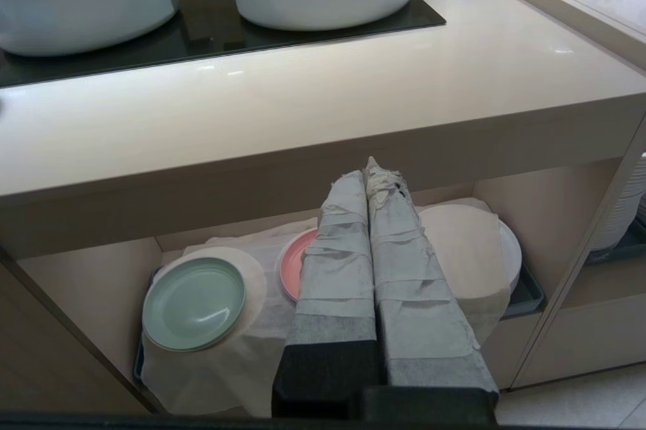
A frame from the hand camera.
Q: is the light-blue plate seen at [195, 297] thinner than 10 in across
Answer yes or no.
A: yes
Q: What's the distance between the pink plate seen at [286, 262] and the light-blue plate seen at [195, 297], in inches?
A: 7.3 in
